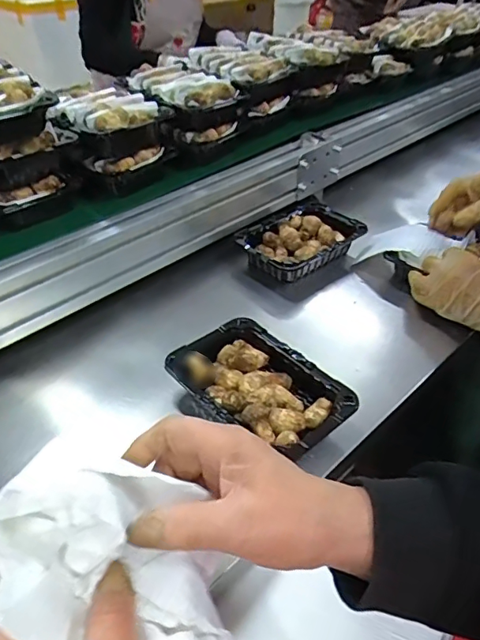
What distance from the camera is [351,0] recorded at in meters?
2.03

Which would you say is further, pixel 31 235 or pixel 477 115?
pixel 477 115

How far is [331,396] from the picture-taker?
52.3 cm

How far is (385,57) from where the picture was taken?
1006mm

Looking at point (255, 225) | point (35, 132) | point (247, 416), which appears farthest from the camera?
point (255, 225)

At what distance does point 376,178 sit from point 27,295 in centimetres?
70.0

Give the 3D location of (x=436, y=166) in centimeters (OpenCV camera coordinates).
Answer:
(42.4, -33.1, 106.9)

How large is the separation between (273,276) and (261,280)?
19 millimetres

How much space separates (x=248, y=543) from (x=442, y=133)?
3.855ft

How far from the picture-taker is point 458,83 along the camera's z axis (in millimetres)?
1179

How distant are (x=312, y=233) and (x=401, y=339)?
0.23 meters

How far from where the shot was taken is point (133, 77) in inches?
28.71

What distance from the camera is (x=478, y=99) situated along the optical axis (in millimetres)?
1244

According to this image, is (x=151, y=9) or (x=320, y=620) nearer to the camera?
(x=320, y=620)

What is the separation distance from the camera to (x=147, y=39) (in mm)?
1433

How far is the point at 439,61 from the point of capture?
1.12 metres

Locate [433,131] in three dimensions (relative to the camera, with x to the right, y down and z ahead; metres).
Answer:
(0.452, -0.439, 1.157)

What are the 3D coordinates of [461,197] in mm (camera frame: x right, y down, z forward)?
(305, -168, 684)

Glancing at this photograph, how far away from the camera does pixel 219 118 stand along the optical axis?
2.366ft

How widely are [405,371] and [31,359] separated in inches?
17.62

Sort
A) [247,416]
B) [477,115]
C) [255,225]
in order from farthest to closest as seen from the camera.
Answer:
1. [477,115]
2. [255,225]
3. [247,416]

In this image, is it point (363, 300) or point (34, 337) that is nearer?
point (34, 337)

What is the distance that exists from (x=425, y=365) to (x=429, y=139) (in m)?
0.75
